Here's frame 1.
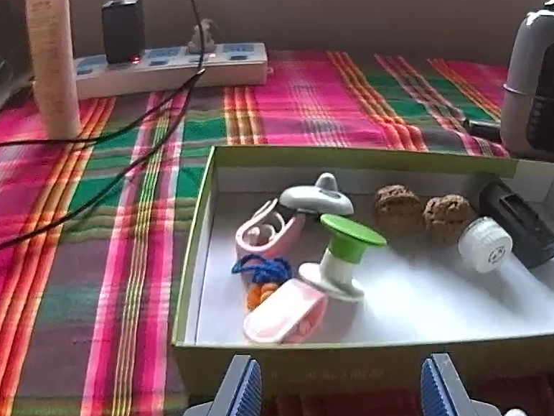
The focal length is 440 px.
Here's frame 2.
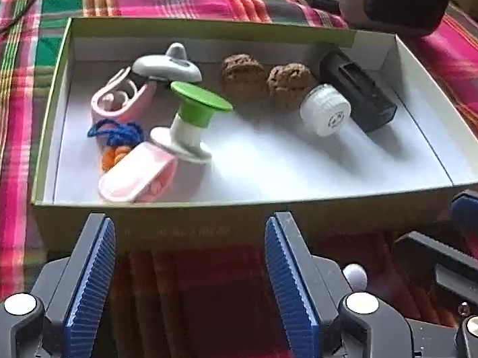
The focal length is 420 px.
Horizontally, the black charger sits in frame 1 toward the right.
